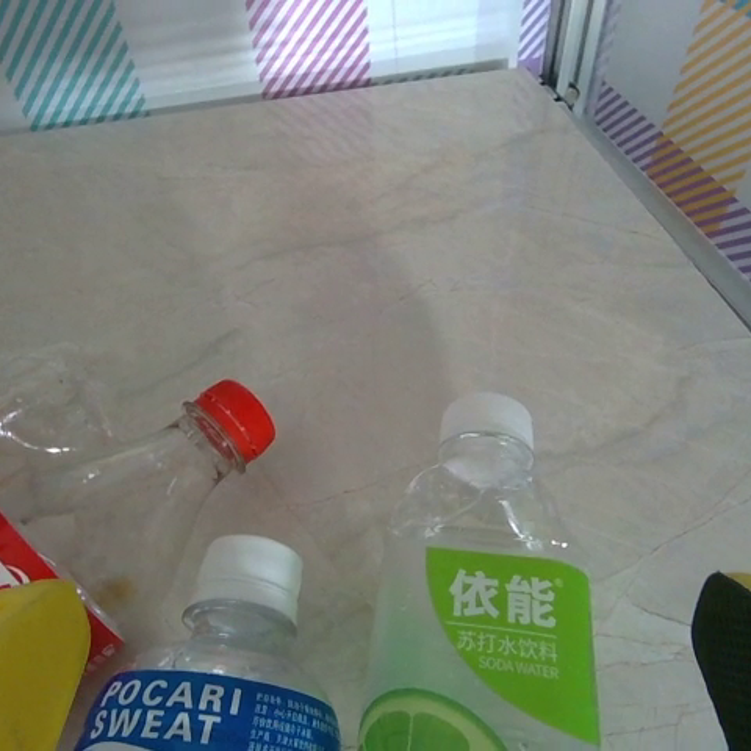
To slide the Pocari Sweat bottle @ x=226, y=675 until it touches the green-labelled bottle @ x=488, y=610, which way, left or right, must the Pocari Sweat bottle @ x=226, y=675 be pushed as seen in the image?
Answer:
right
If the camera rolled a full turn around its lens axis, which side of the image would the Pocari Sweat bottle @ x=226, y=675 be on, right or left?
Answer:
left
